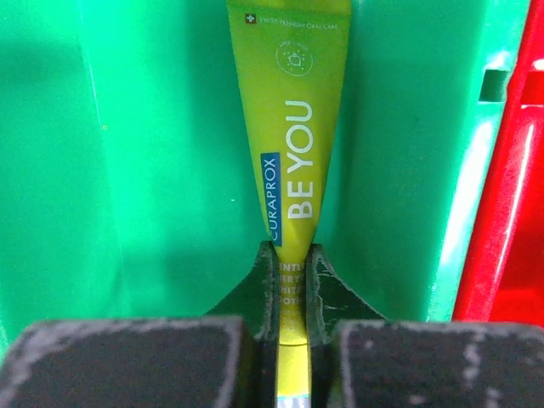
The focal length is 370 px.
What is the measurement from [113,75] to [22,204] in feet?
0.200

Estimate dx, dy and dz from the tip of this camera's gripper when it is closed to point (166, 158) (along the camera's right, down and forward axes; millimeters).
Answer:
(-53, -38, 3)

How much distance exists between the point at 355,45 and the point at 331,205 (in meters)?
0.064

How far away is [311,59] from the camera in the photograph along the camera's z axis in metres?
0.117

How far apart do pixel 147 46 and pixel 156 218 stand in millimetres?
68

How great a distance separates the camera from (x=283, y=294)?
9.1 cm

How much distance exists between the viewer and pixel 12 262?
95 millimetres

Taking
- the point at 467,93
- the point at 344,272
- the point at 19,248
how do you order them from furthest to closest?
the point at 344,272, the point at 19,248, the point at 467,93

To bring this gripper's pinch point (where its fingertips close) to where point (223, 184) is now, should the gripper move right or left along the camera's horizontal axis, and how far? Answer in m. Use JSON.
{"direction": "left", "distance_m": 0.031}

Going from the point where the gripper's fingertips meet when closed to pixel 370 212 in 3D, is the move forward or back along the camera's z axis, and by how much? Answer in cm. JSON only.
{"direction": "back", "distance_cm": 2.6}

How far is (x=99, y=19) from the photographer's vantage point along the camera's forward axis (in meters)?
0.129

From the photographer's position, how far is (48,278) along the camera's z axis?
0.360 feet

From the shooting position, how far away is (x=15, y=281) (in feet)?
0.314

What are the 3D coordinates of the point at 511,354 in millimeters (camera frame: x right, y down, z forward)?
(21, 13, 30)

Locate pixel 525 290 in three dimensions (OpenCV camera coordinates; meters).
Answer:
(0.142, 0.048, 0.192)

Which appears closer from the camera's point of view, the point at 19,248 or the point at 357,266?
the point at 19,248

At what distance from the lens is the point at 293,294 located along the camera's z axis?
0.118 metres

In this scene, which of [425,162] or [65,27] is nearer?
[425,162]

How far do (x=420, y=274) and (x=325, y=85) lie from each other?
0.066 m

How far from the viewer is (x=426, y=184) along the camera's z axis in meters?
0.089

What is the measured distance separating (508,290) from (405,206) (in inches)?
5.61

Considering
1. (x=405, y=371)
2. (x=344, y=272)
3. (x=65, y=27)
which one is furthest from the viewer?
(x=344, y=272)

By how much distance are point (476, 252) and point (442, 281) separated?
0.038ft

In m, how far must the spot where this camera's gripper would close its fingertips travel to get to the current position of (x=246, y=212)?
0.031

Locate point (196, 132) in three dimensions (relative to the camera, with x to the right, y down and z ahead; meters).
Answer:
(-0.030, -0.029, 0.149)

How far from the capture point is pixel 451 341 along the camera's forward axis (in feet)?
0.104
